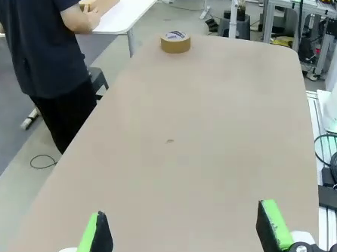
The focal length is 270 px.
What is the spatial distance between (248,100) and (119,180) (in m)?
0.423

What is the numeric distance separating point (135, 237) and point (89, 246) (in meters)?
0.401

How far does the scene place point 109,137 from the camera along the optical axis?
66.9cm

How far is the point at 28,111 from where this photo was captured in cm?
218.2

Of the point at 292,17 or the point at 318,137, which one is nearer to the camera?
the point at 318,137

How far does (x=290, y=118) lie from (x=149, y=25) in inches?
119.17

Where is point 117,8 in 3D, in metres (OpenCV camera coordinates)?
(-0.274, -0.640, 1.377)

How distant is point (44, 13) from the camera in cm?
84.0

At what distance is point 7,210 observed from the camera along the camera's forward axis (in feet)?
4.854

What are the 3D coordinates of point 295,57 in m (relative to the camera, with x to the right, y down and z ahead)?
(0.478, -0.261, 0.929)

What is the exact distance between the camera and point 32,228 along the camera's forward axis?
0.488m

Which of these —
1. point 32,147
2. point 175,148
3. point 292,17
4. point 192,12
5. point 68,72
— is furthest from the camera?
point 192,12

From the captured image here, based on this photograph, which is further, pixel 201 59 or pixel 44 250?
pixel 201 59

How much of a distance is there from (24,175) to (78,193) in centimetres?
140.2

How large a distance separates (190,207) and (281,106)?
40.8cm

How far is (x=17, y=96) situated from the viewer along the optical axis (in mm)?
2362

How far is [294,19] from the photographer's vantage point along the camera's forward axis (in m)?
2.373

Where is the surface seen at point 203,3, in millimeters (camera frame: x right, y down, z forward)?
(554, -1919, 3962)

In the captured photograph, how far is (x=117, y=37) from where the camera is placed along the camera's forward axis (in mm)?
3107

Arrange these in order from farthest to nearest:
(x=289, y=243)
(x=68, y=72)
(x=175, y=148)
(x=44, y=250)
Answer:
(x=68, y=72)
(x=175, y=148)
(x=44, y=250)
(x=289, y=243)

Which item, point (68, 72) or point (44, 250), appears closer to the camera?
point (44, 250)

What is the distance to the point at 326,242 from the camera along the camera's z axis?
58.2 centimetres

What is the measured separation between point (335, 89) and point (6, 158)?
209.2cm
